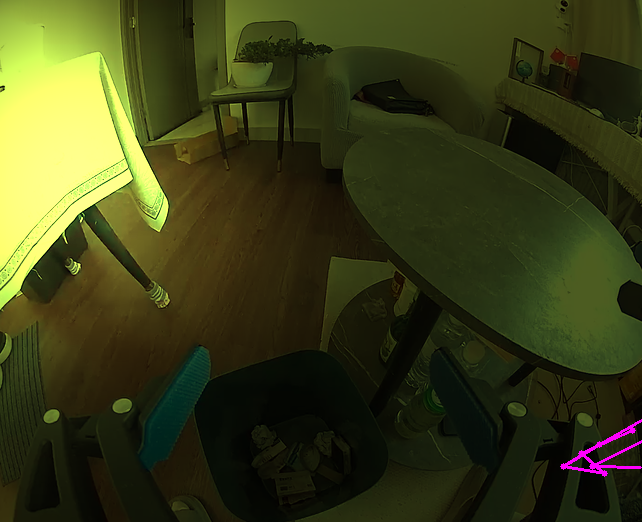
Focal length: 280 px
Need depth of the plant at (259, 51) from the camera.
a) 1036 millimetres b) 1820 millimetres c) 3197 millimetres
a
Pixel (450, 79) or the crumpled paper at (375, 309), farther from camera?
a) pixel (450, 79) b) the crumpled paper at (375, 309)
a
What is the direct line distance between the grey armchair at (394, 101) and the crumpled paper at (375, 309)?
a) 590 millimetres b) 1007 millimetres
b
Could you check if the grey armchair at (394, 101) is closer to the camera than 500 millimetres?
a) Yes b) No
b
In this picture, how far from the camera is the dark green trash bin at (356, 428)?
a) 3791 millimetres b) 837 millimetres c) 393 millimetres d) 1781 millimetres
c
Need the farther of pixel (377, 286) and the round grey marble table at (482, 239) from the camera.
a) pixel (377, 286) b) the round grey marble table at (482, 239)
a
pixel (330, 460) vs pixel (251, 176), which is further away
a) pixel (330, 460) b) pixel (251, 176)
b
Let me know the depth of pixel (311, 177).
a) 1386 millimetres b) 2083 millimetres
a
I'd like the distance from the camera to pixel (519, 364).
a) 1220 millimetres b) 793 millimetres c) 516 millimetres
c
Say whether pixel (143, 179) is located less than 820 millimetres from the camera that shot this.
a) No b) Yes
b
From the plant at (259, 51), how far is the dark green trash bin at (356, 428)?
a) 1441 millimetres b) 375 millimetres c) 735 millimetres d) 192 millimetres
a
